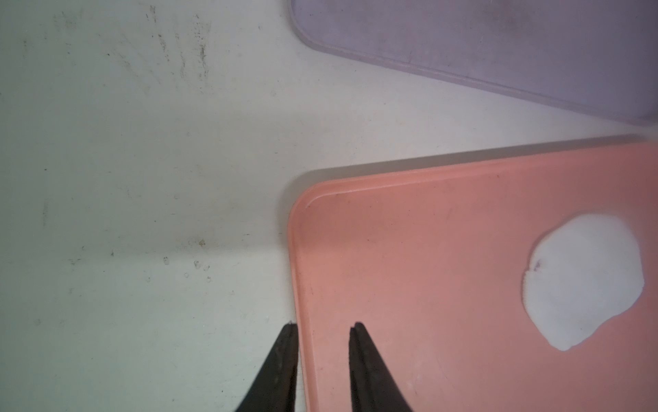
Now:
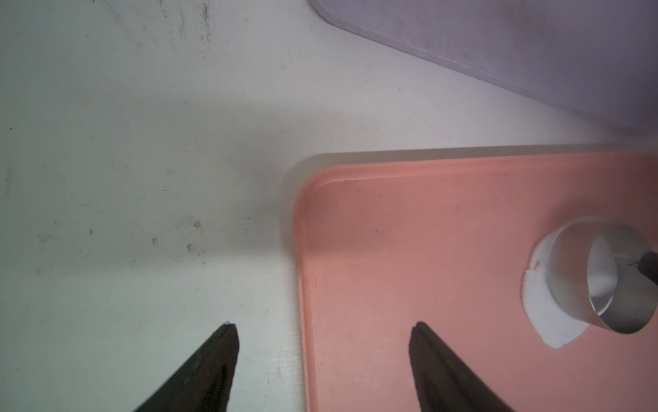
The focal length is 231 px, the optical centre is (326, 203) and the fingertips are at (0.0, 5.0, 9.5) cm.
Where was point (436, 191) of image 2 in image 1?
[426, 198]
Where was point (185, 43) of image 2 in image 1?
[186, 82]
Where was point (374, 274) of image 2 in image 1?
[369, 282]
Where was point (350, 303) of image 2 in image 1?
[346, 310]
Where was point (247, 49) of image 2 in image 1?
[240, 81]
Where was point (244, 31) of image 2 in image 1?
[237, 65]
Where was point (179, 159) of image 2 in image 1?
[183, 185]
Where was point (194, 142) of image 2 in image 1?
[196, 169]
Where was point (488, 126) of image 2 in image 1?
[478, 130]
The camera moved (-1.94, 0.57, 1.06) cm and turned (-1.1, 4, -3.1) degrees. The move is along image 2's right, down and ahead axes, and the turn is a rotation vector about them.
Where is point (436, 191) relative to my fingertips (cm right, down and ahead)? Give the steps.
Same point in image 1: (426, 198)
Lens distortion: small
Without the rotation = (426, 198) rotated by (1.1, -4, 3.1) degrees = (408, 199)
Shift in x = 408 − 436 = -28 px
Pixels from centre = 408 − 326 = 82 px
Depth = (focal length × move right − pixels from centre × move ahead) ÷ shift = (231 × (-1.94) − 82 × 1.06) ÷ (-28) = (-448.14 − 86.92) ÷ (-28) = -535.06 ÷ (-28) = 19.1 cm
Right of the camera = (x − centre x) × depth ÷ focal length = (436 − 326) × 19.1 ÷ 231 = 9.1 cm
Down from the camera = (y − centre y) × depth ÷ focal length = (191 − 203) × 19.1 ÷ 231 = -1.0 cm
Offset = (right, down, depth) − fingertips = (9.1, -1.0, 19.1) − (0.0, 5.0, 9.5) = (9.1, -6.0, 9.6) cm
Between the fingers? no
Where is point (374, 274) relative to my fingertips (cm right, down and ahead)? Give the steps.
Same point in image 1: (369, 282)
Lens distortion: small
Without the rotation = (369, 282) rotated by (1.1, -4, 3.1) degrees = (348, 278)
Shift in x = 348 − 374 = -26 px
Pixels from centre = 348 − 326 = 22 px
Depth = (focal length × move right − pixels from centre × move ahead) ÷ shift = (231 × (-1.94) − 22 × 1.06) ÷ (-26) = (-448.14 − 23.32) ÷ (-26) = -471.46 ÷ (-26) = 18.1 cm
Right of the camera ≈ 3.8 cm
Down from the camera ≈ 5.3 cm
Offset = (right, down, depth) − fingertips = (3.8, 5.3, 18.1) − (0.0, 5.0, 9.5) = (3.8, 0.3, 8.6) cm
Between the fingers? no
